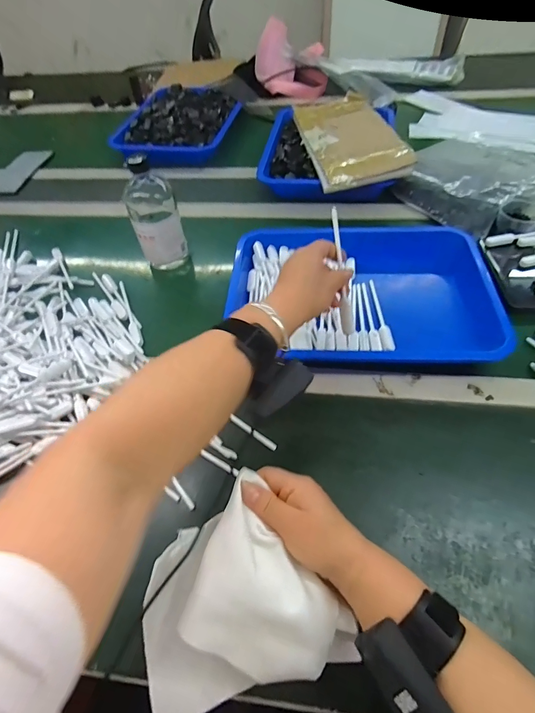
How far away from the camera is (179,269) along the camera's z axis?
26.50 inches

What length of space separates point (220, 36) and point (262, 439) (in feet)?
7.682

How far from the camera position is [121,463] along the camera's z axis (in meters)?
0.247

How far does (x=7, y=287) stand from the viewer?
61.3 centimetres

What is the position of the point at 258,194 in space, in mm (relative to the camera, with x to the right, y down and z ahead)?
(-18, -316, 742)

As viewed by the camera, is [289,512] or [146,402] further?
[289,512]

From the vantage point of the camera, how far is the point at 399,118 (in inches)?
37.50

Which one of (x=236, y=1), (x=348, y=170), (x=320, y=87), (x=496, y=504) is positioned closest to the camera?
(x=496, y=504)

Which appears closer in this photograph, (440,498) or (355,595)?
(355,595)

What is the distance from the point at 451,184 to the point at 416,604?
677 millimetres

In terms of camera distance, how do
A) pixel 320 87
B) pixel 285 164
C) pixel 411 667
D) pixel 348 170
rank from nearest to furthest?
pixel 411 667 < pixel 348 170 < pixel 285 164 < pixel 320 87

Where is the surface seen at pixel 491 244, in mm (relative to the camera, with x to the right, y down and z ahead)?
(364, -181, 614)

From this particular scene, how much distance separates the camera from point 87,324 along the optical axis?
56.2 cm

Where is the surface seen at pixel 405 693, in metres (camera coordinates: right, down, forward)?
(0.087, 0.213, 0.233)

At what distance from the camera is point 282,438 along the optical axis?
431mm

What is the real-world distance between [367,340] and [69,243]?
0.605 meters

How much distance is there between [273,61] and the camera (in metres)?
1.117

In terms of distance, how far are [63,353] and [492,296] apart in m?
0.574

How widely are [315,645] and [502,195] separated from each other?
724 millimetres

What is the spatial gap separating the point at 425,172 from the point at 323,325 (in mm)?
426

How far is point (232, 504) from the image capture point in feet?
1.014

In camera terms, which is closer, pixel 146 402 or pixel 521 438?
pixel 146 402

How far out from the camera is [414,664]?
0.806 feet
